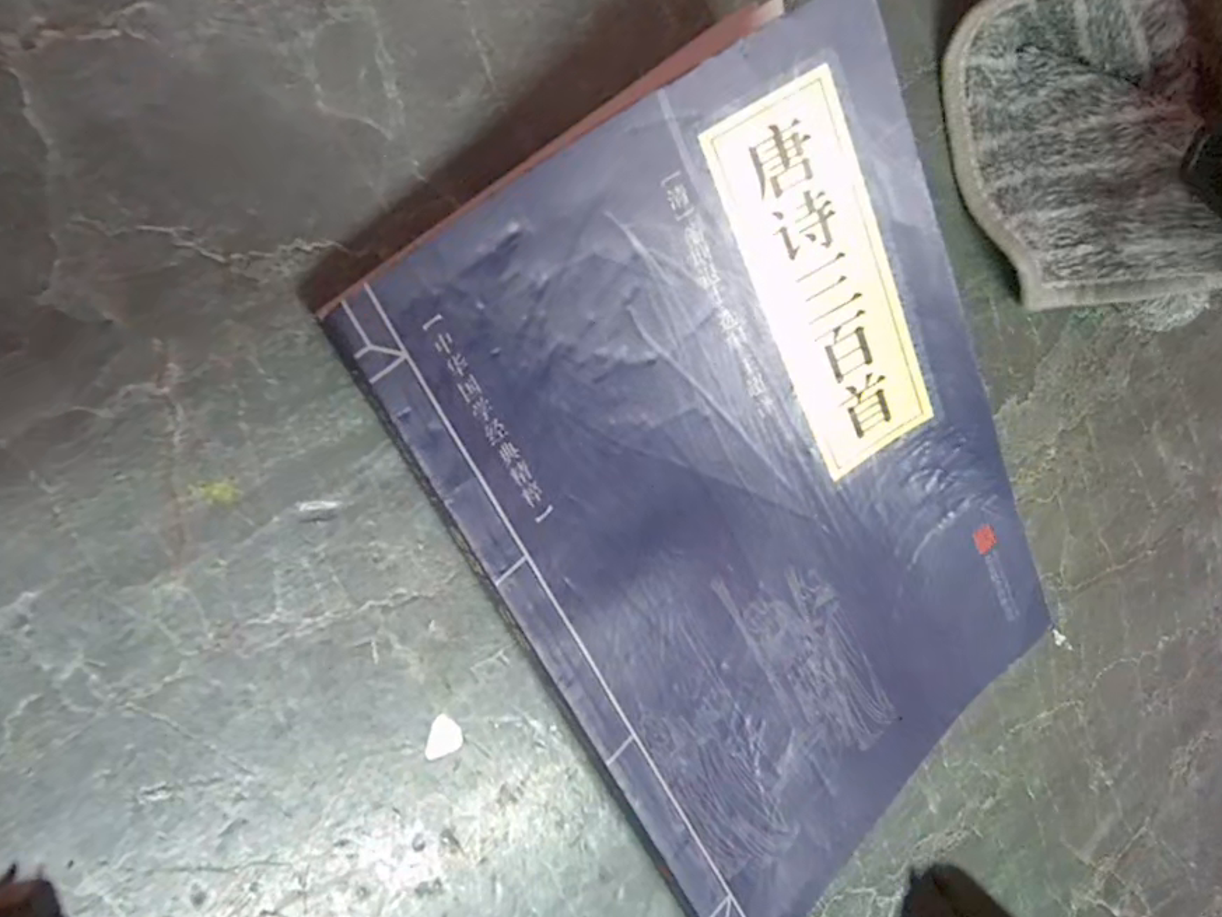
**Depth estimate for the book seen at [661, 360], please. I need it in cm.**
21.8

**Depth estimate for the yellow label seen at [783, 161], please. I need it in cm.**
21.7

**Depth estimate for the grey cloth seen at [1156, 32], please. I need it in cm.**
27.6

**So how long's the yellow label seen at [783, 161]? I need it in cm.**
8.9

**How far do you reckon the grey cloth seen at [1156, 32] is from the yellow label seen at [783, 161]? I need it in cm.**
14.9

